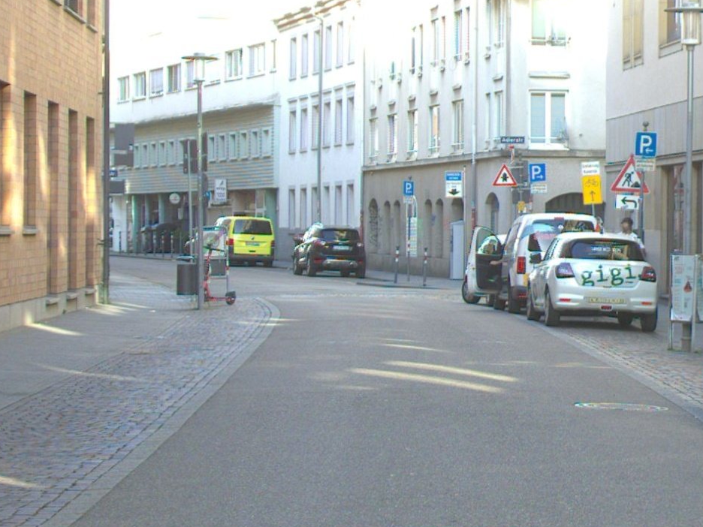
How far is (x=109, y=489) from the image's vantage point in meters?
15.0

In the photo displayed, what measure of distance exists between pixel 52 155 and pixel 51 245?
6.05 feet

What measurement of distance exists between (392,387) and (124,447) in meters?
5.48

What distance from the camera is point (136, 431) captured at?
19181 millimetres

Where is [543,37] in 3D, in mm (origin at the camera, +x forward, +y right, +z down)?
(69050, 5162, -6061)

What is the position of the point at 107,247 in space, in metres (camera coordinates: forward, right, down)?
(47.13, -4.43, -0.29)

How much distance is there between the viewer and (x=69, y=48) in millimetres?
41213

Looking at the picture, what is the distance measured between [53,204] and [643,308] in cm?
927

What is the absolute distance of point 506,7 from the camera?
237ft

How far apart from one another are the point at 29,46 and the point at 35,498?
22735mm

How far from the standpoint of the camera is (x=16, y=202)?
1389 inches

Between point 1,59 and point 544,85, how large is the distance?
1450 inches

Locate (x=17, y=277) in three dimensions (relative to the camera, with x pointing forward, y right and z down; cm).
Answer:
(3542, -454, 19)

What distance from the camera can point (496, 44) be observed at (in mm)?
72834

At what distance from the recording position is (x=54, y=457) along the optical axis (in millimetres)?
17199

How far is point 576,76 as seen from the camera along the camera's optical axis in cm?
6916

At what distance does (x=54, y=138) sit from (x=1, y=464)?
23694 millimetres

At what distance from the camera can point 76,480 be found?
15596 mm
